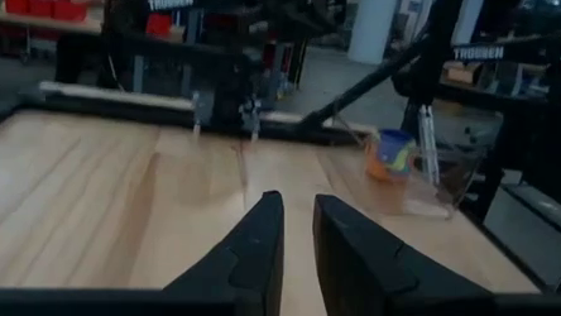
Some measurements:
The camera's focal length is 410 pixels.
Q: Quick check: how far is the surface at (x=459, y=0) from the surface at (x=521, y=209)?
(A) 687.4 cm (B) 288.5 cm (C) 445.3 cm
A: B
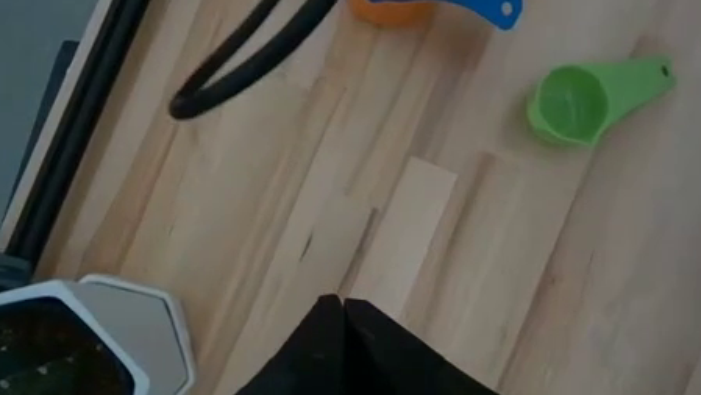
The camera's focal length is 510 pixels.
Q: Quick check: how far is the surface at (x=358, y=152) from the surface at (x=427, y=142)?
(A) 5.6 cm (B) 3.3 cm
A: A
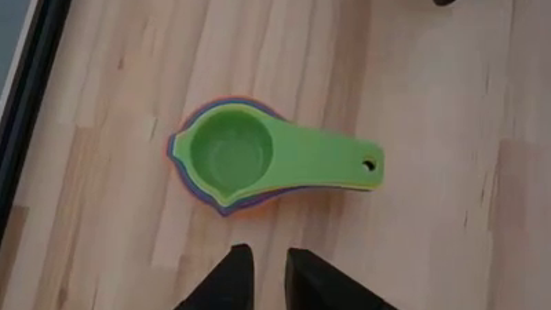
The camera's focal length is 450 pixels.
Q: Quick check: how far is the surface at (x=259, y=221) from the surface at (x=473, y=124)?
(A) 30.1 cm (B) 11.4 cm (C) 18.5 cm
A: C
